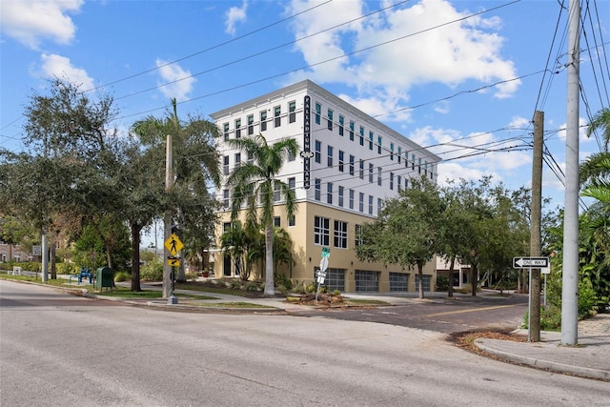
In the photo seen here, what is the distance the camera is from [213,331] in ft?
45.0

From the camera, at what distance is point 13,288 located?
30.2m

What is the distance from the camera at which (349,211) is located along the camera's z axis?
146 ft

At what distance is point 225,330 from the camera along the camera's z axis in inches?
554

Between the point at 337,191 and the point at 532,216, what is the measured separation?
29.4m

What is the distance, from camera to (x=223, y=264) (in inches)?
1766

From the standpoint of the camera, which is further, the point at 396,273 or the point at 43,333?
the point at 396,273

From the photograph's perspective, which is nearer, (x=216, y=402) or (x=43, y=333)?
(x=216, y=402)

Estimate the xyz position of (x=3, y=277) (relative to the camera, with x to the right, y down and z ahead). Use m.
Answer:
(-26.81, 6.61, 43.44)

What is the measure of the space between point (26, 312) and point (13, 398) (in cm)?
1210

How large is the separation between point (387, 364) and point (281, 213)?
103ft

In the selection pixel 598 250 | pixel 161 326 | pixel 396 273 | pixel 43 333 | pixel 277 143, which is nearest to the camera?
pixel 43 333

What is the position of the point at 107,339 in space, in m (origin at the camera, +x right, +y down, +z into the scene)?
(-4.53, 3.12, 11.19)

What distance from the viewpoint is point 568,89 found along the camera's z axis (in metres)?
13.4

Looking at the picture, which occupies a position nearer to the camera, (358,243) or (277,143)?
(277,143)

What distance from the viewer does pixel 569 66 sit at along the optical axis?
13.2m

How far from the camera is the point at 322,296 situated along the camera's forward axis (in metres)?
28.5

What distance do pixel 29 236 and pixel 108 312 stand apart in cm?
4912

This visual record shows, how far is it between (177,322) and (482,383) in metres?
10.3

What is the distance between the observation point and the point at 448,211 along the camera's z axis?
36938mm

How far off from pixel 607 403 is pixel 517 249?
129 feet

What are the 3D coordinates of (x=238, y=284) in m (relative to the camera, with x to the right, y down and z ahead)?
(-4.95, 6.05, 36.50)

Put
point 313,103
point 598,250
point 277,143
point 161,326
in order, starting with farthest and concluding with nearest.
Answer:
point 313,103, point 277,143, point 598,250, point 161,326
